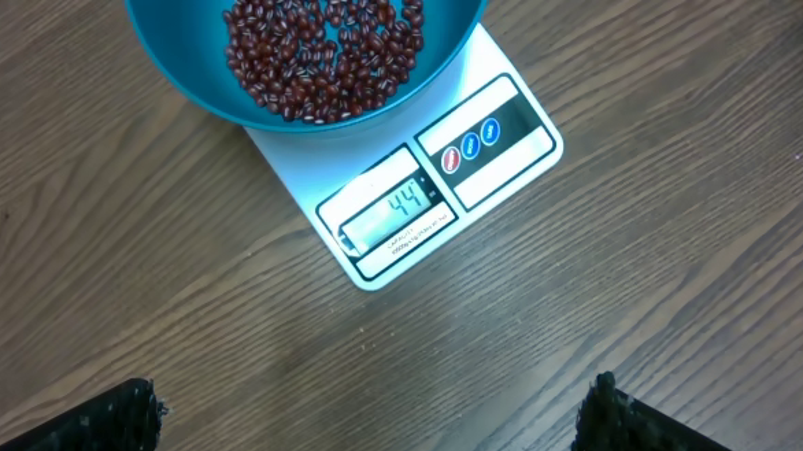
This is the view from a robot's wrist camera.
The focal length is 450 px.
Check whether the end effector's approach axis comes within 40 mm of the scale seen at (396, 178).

Yes.

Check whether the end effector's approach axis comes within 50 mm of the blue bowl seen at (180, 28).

No.

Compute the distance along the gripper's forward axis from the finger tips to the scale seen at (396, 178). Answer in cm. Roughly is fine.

19

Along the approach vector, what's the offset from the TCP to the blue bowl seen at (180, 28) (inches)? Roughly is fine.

7

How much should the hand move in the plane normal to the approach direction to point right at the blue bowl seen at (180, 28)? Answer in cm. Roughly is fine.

left: 10 and up: 7

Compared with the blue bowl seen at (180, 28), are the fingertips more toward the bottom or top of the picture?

Bottom.

